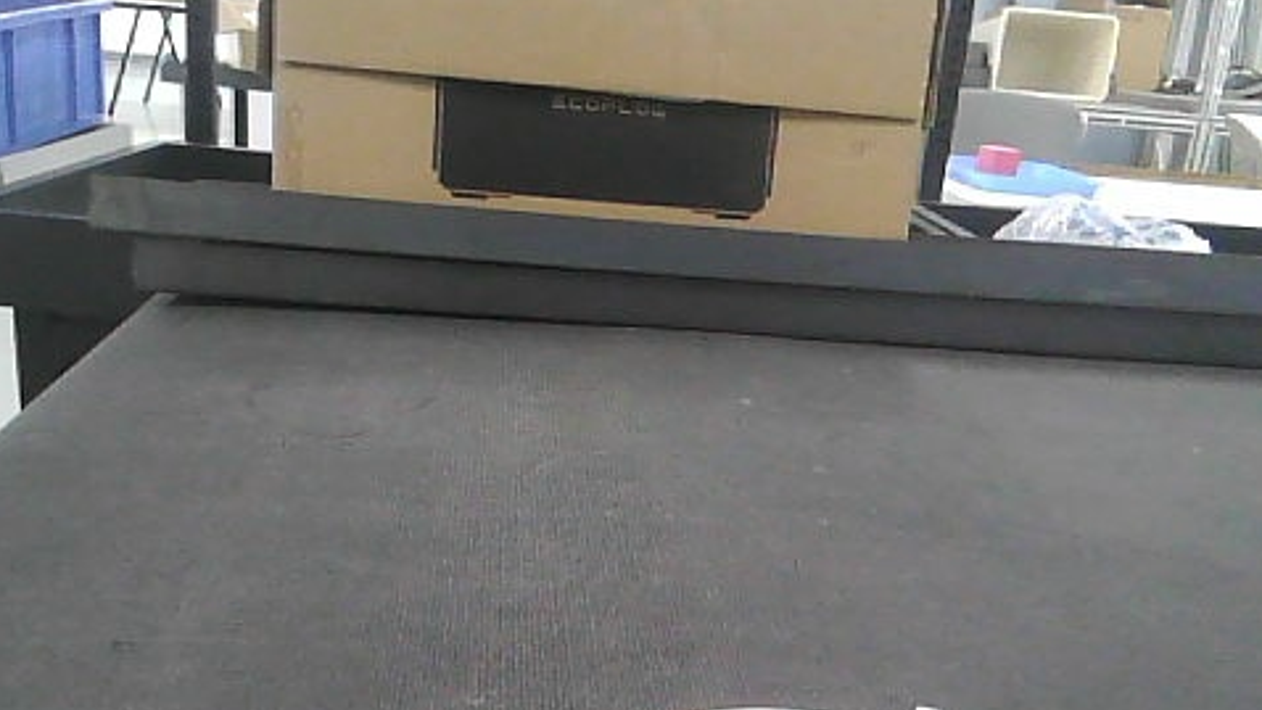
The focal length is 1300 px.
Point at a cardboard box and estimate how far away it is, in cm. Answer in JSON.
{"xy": [502, 48], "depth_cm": 89.9}
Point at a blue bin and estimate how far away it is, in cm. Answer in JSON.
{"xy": [3, 62], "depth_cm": 148.4}
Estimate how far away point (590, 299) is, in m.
0.940
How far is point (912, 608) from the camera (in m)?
0.538
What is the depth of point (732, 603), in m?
0.529
